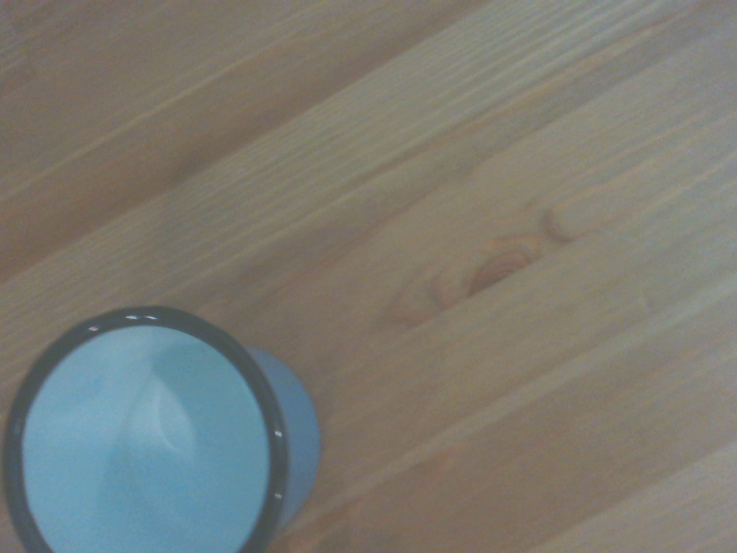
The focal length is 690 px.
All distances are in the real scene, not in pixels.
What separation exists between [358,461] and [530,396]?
0.073 m

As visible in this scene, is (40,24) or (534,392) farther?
(40,24)

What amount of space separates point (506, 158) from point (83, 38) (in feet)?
0.669

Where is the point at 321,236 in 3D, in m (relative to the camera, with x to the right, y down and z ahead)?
(-0.019, -0.020, 0.297)

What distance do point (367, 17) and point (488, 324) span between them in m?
0.146

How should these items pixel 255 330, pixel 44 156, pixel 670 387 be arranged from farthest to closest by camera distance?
pixel 44 156 > pixel 255 330 > pixel 670 387

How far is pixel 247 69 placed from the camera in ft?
1.031

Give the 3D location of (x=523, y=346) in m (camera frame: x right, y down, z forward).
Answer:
(0.063, 0.025, 0.278)

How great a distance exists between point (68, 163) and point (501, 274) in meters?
0.200

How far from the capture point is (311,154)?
304 mm

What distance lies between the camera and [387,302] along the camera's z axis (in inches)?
11.35

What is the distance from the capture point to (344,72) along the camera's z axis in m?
0.307

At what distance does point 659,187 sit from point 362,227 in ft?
0.395

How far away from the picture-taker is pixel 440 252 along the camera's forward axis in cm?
28.9

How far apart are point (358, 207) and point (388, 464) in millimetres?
107

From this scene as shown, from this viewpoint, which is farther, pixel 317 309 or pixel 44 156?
pixel 44 156

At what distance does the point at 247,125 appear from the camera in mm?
310

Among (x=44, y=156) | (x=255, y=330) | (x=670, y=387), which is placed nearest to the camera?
(x=670, y=387)

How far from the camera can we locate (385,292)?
0.289 meters

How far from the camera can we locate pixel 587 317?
0.906 feet

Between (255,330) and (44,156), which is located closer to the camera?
(255,330)

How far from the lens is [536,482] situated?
0.269 meters

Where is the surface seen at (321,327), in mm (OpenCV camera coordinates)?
(-18, 18, 290)
